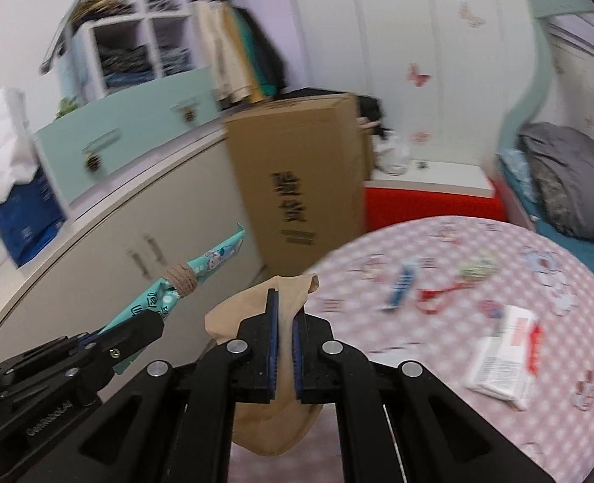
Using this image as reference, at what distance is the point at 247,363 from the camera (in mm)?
75

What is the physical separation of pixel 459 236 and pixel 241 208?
0.90m

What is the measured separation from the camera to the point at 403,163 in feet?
3.85

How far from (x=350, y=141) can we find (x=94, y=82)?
0.87 metres

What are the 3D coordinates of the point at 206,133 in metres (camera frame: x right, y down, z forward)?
(-0.369, -0.439, 0.938)

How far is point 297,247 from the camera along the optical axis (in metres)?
1.10

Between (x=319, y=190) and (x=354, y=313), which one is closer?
(x=354, y=313)

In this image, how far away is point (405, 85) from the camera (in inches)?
42.34

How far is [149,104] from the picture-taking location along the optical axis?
653mm

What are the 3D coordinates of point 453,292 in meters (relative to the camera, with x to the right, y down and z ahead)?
(0.186, 0.062, 0.261)

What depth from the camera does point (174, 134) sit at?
0.78m

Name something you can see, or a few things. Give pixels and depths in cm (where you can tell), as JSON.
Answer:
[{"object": "table", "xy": [456, 344], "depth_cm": 21.0}, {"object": "green-and-white packet", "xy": [477, 266], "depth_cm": 28.1}, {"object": "blue wrapper", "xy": [402, 287], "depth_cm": 28.7}, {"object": "white-and-red tissue pack", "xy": [504, 362]}, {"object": "red string", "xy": [437, 293]}, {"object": "limp tan stocking", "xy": [242, 314]}]

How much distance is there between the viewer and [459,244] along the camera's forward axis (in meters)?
0.32

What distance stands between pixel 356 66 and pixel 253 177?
0.85 m

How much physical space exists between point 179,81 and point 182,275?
2.995 feet

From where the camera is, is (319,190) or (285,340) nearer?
(285,340)

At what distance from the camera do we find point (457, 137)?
3.690 ft

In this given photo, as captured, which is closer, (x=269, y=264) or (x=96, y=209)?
(x=96, y=209)
